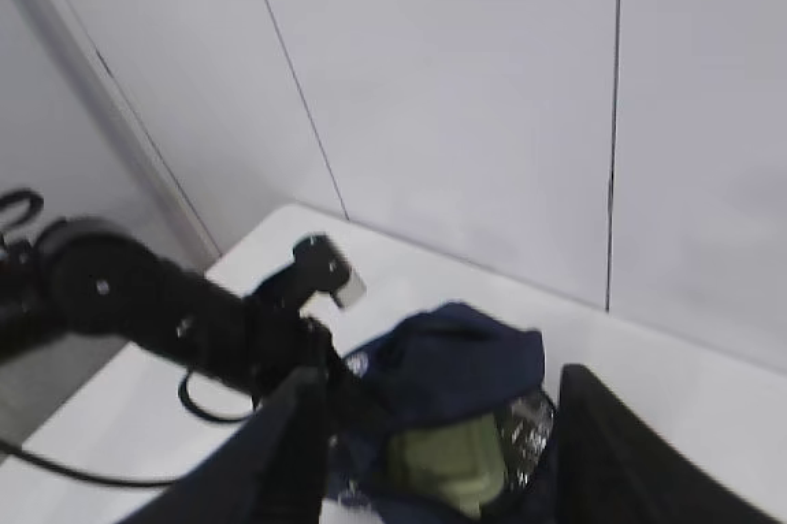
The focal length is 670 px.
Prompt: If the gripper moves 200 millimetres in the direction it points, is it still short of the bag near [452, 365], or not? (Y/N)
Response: Y

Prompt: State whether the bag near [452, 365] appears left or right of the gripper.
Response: right

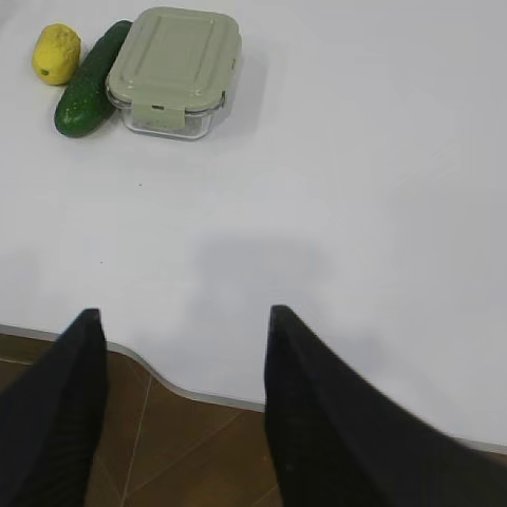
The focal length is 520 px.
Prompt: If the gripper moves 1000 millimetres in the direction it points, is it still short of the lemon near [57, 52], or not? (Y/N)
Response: N

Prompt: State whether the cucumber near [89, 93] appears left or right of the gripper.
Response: left

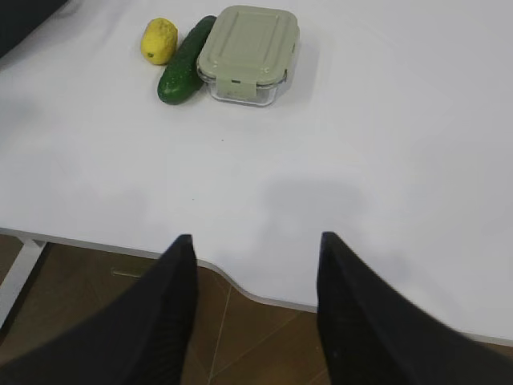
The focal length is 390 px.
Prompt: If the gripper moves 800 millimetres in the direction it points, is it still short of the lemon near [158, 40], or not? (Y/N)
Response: N

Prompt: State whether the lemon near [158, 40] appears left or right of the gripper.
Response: left

